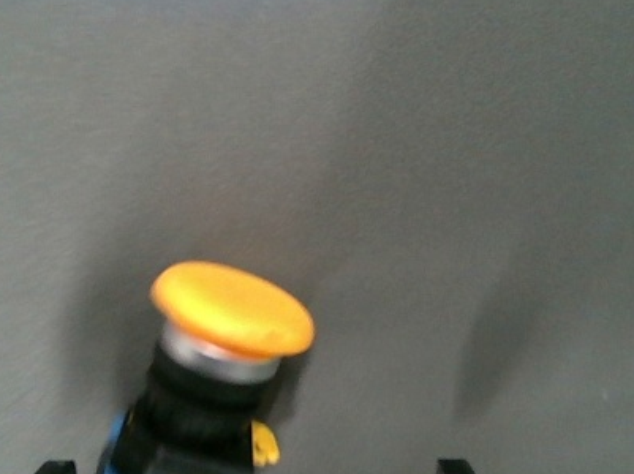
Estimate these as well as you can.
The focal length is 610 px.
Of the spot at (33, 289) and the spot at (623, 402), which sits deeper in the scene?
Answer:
In terms of distance to the camera, between the spot at (33, 289) and the spot at (623, 402) the larger belongs to the spot at (623, 402).
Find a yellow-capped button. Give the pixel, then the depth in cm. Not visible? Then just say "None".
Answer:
(200, 414), 13.9 centimeters
